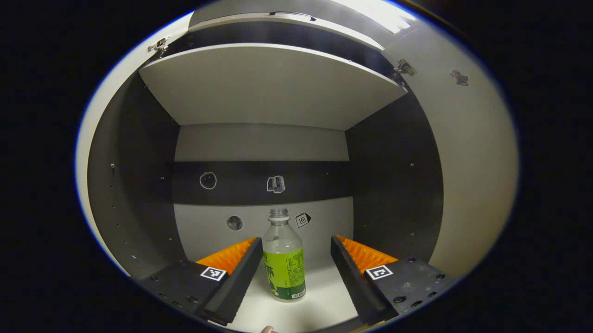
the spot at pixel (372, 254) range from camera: 91 mm
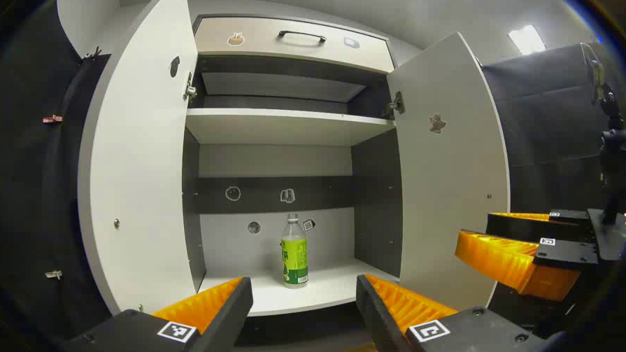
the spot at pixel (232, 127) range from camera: 483 mm
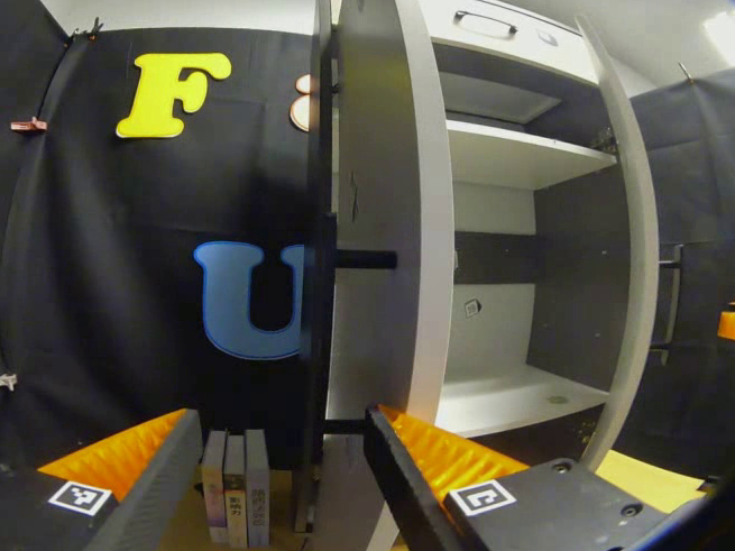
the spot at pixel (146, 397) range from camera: 729 mm
